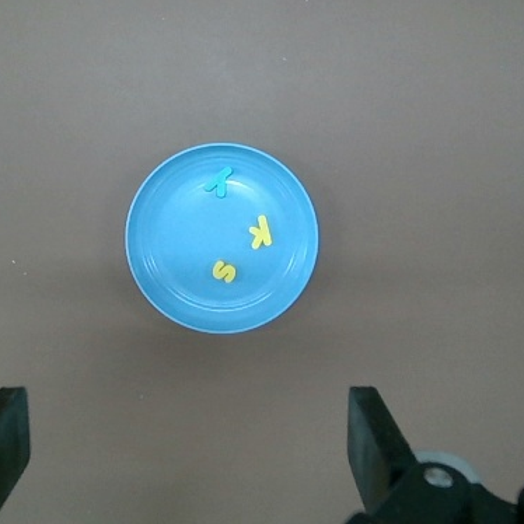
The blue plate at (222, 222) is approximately 7.7 inches in width.
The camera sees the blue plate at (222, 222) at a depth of 22.6 inches.
